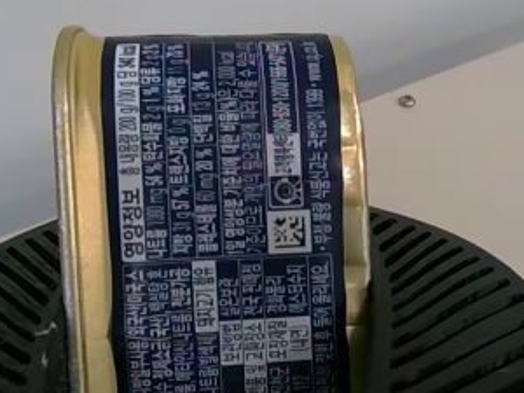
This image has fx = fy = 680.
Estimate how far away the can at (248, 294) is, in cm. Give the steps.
True span ~ 4.5 cm
Edges: (66, 305), (366, 288)
Apparent span = sqrt((366 - 66)**2 + (305 - 288)**2) = 300 px
Depth = focal length * true span / apparent span = 680 * 4.5 / 300 = 10.2 cm
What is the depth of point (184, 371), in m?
0.103
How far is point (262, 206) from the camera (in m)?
0.104
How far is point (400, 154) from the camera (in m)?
0.498
